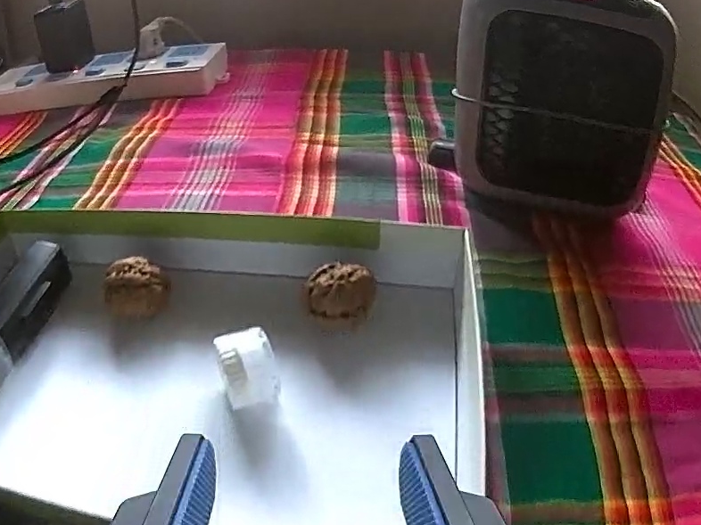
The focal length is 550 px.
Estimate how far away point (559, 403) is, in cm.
20.0
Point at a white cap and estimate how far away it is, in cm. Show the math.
Position in the image: (243, 355)
Edge pixels: (238, 331), (258, 403)
Apparent span = sqrt((258 - 238)^2 + (403 - 331)^2) = 75 px
True span: about 2.8 cm
Depth = focal length * true span / apparent span = 550 * 2.8 / 75 = 20.5 cm
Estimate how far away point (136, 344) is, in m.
0.233
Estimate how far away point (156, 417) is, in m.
0.205
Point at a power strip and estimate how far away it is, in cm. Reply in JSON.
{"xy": [189, 69], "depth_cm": 42.3}
